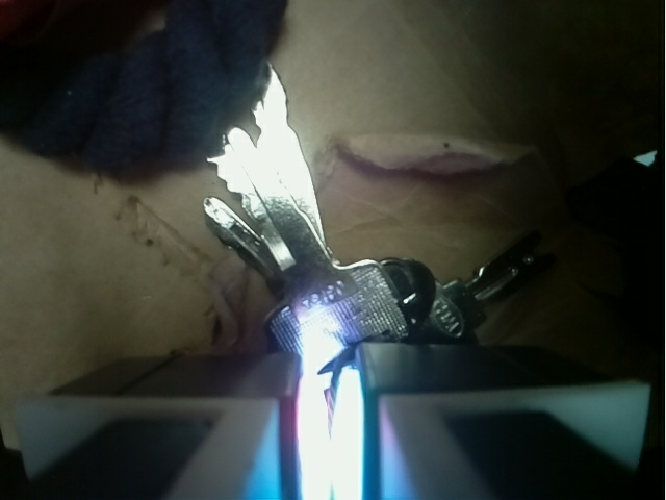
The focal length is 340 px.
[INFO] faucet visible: no
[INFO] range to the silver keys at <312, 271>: 0.066 m
